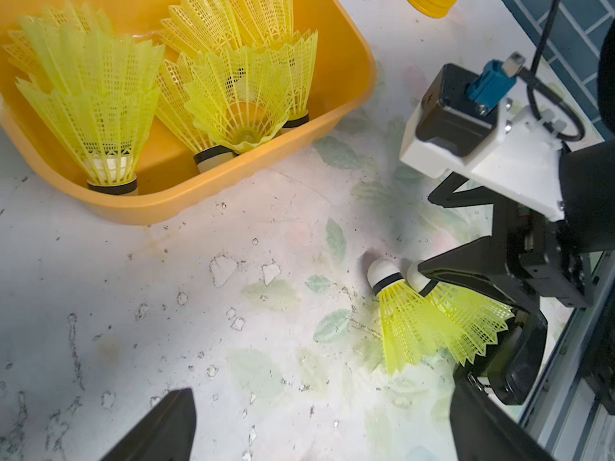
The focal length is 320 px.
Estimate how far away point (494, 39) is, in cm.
49.6
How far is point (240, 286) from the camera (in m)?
0.232
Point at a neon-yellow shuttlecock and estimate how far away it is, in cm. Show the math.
Pixel: (238, 104)
Edge pixels: (185, 107), (286, 94)
Span in the image = √((286 − 185)² + (107 − 94)²) = 102 px
Physical span ≈ 7.0 cm
Distance = focal length × physical span / span in the image = 320 × 7.0 / 102 = 22.0 cm
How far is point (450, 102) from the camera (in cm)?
15.8
